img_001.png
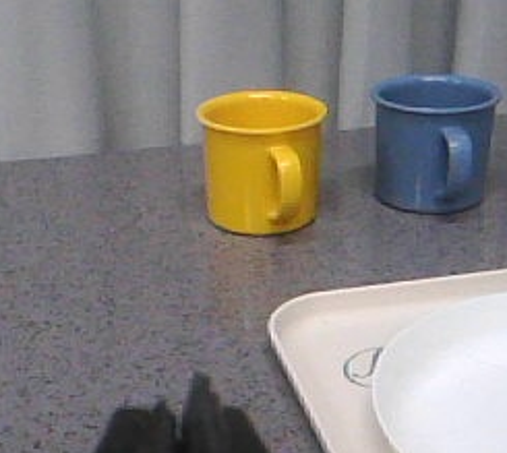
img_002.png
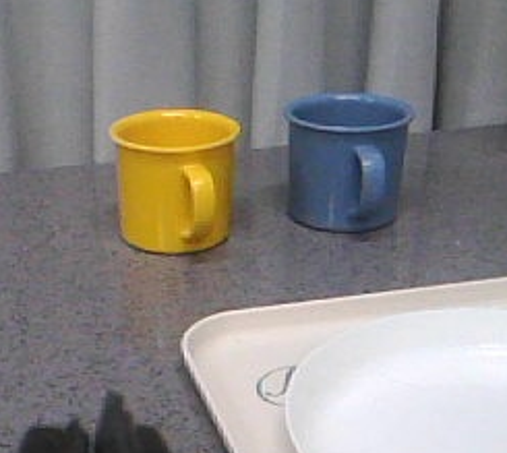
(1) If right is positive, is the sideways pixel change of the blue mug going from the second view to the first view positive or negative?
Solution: positive
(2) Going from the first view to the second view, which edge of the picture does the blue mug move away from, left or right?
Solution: right
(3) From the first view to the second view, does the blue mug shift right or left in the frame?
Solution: left
